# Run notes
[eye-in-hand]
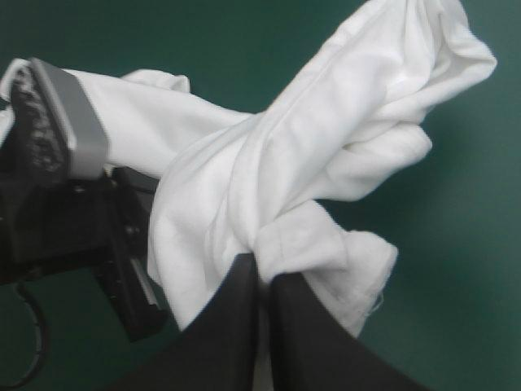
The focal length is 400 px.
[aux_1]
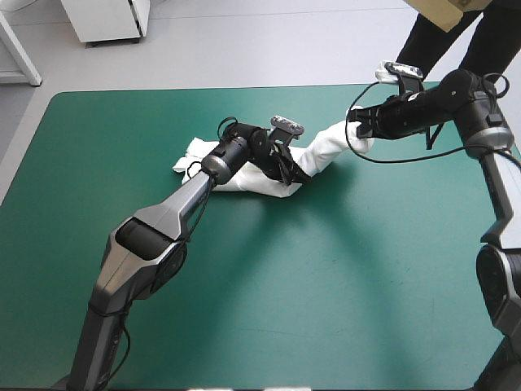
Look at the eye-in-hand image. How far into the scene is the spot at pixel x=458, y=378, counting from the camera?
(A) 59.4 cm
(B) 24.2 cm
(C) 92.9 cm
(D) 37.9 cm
(B)
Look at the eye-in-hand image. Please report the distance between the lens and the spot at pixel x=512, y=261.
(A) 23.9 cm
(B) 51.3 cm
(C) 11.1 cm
(A)
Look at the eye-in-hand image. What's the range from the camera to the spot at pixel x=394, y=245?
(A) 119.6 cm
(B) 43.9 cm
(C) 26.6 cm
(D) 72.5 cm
(C)
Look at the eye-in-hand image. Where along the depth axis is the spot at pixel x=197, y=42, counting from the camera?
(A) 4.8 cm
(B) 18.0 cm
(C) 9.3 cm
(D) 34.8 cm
(D)
